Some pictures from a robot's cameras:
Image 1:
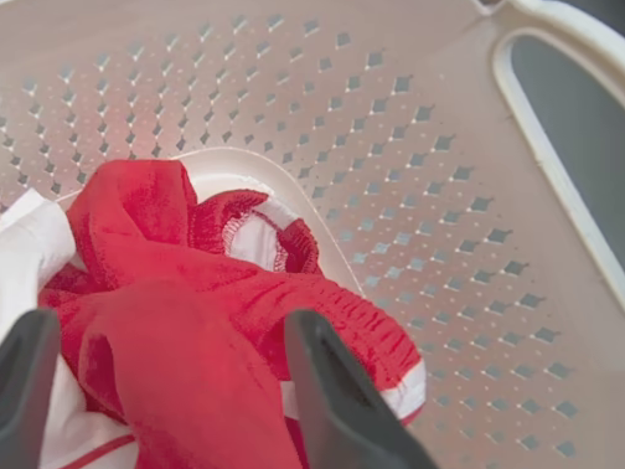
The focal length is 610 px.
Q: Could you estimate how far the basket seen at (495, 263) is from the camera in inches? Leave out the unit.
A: 9.1
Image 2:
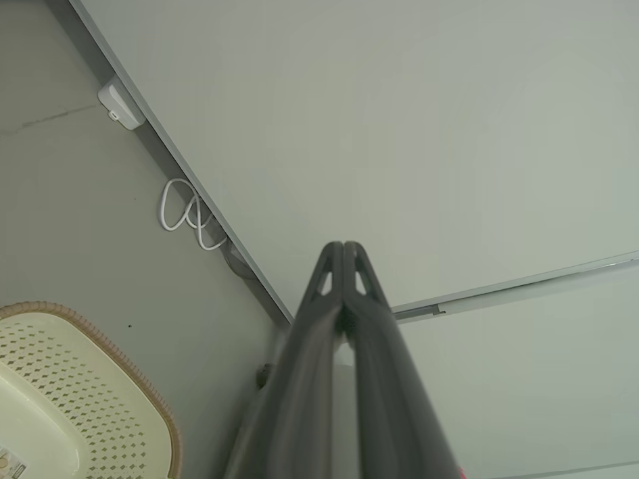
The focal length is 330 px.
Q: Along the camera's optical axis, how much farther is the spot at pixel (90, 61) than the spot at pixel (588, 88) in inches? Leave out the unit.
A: 5.6
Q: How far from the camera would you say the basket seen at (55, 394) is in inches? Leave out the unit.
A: 17.5
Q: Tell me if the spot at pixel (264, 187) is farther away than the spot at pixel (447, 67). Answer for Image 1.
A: Yes
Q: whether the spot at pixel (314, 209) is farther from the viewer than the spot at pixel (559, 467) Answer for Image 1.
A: Yes
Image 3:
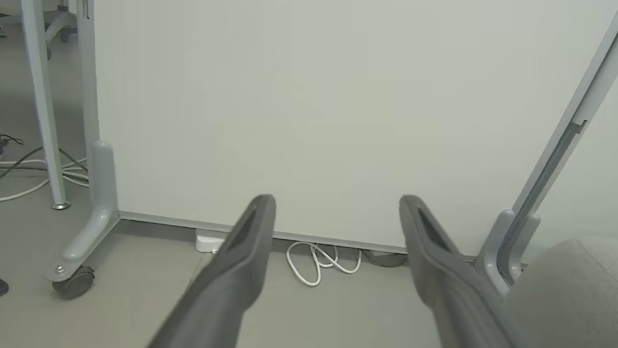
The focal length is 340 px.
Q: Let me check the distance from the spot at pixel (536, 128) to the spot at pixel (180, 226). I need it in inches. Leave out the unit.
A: 33.4
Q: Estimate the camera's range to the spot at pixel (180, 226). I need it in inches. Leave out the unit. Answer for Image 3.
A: 32.1
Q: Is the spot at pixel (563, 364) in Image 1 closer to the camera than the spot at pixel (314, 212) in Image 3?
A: Yes
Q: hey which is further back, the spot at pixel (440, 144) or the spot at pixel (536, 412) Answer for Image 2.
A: spot at pixel (536, 412)
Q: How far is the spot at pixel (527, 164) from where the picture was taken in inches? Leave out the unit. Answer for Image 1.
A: 8.2
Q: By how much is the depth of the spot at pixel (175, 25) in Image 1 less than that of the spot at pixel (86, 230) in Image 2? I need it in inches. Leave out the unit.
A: 15.1
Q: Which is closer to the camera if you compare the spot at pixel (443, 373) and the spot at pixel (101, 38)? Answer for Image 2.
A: spot at pixel (101, 38)
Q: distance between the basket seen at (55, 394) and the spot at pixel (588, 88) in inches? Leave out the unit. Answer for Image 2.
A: 37.5
